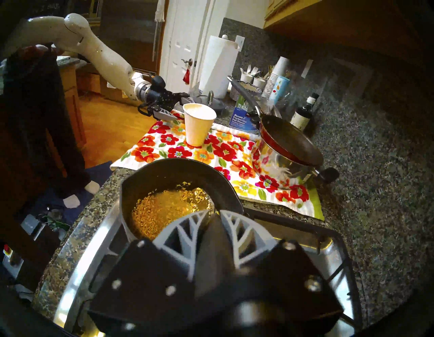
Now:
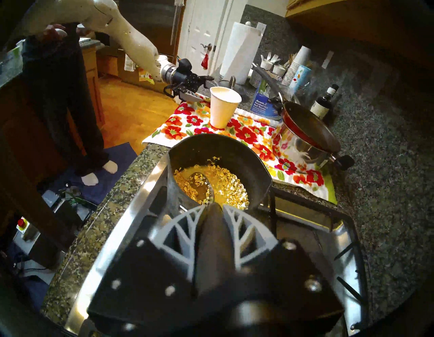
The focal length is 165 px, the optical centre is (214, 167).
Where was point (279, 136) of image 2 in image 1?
[258, 151]
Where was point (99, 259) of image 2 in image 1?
[64, 299]
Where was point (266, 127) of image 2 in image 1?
[246, 142]
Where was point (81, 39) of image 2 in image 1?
[59, 58]
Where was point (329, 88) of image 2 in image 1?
[309, 98]
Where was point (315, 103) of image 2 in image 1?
[295, 113]
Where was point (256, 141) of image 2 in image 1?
[235, 158]
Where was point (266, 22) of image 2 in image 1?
[244, 34]
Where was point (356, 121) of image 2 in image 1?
[339, 129]
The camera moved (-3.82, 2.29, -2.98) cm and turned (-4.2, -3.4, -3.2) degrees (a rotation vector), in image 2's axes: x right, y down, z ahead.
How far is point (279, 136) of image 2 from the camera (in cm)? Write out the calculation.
In image 1: (258, 151)
Lens distortion: small
Corrected for the turn = (258, 151) rotated by (4.2, 3.4, 3.2) degrees = (270, 141)
Parallax in x = 270 - 279 = -9 px, too small to triangulate
Depth by eye: about 47.9 cm
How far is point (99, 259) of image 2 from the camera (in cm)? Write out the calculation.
In image 1: (64, 299)
Lens distortion: too large to triangulate
Depth by eye: about 21.4 cm
